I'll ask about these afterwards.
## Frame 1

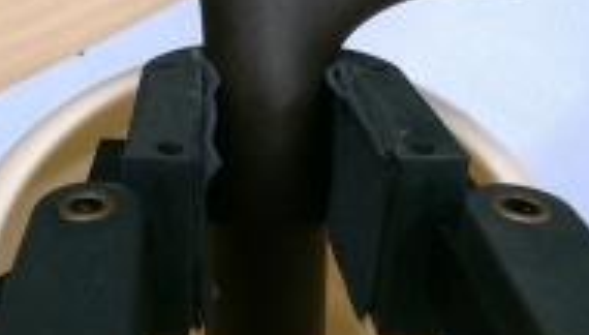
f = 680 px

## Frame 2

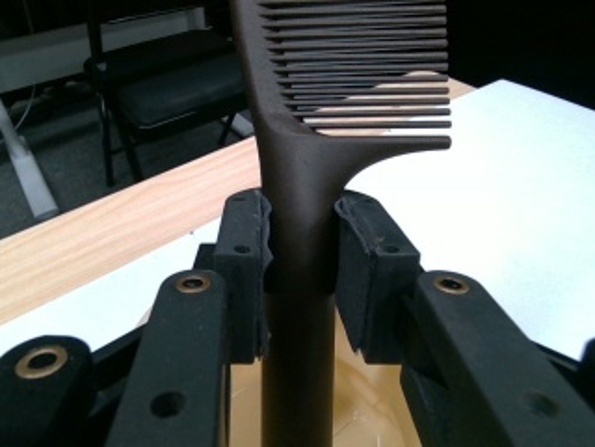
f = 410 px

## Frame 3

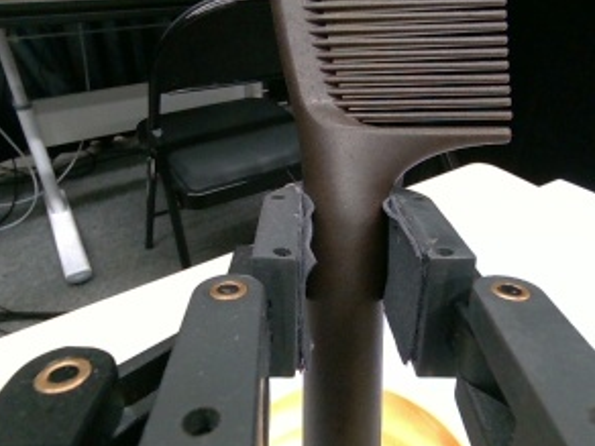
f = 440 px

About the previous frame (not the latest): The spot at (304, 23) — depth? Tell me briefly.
Looks like 103 mm.
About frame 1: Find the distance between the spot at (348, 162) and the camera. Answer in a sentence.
It's about 95 mm away.
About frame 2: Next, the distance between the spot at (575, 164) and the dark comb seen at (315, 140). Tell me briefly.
~337 mm
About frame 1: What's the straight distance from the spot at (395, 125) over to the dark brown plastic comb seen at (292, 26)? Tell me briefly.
About 22 mm, straight-line.
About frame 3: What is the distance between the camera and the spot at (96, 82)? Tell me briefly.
About 1597 mm from the camera.
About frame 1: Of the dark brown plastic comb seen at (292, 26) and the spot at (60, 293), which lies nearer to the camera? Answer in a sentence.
The spot at (60, 293) is nearer.
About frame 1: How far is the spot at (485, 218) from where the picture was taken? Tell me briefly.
Roughly 75 mm.
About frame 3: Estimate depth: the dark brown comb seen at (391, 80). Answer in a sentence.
The camera is 101 mm from the dark brown comb seen at (391, 80).
